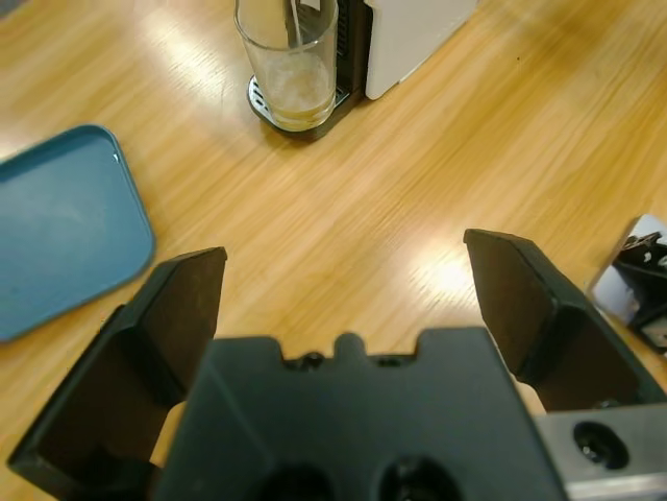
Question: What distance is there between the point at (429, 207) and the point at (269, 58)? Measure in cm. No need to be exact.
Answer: Approximately 18 cm.

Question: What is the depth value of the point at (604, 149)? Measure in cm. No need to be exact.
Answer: Roughly 32 cm from the viewpoint.

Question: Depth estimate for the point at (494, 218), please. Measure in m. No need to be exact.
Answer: About 0.30 m from the camera.

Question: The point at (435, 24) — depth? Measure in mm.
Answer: I'd estimate 296 mm.

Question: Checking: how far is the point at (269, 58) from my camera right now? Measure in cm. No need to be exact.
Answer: Roughly 22 cm.

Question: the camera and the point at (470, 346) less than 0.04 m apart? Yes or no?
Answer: No.

